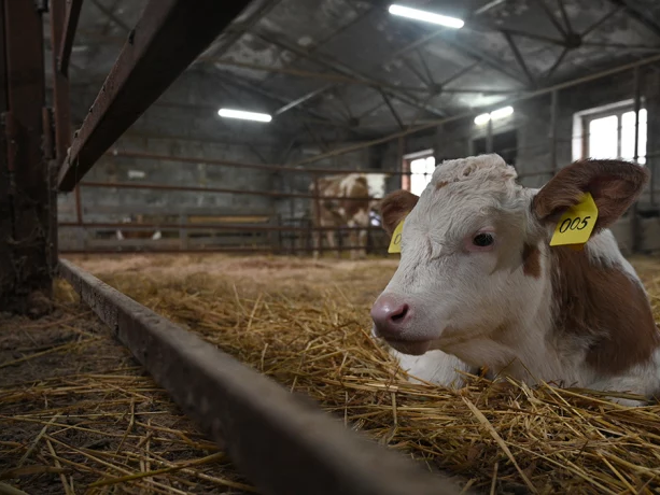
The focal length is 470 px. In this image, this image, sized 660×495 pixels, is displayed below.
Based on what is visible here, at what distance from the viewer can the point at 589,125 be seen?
1152 centimetres

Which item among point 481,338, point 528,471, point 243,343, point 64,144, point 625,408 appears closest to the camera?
point 528,471

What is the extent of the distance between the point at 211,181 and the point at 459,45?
10067mm

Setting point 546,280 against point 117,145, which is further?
point 117,145

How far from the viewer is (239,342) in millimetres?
2037

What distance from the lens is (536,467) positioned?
1.05 m

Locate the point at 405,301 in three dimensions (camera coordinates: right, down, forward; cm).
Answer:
(22, 16, 136)

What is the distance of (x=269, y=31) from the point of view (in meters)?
12.0

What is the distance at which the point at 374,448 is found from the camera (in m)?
0.44

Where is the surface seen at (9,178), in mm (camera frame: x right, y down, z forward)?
(-1722, -372, 2516)

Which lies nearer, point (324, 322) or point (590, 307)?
point (590, 307)

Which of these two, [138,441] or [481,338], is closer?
[138,441]

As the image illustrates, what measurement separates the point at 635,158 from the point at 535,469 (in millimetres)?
6382

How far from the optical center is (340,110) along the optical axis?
55.0 ft

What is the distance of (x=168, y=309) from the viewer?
2.71 m

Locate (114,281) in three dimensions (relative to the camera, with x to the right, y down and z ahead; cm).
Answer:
(-171, 27, 372)

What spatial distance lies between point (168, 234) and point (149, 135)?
397 cm

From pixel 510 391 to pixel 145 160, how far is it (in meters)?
16.2

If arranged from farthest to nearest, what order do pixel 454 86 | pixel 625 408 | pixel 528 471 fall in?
pixel 454 86 > pixel 625 408 > pixel 528 471

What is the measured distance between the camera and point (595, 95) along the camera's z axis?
36.6 ft

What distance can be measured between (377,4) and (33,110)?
339 inches

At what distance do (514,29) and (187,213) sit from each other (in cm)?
822

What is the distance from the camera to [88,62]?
1338 centimetres
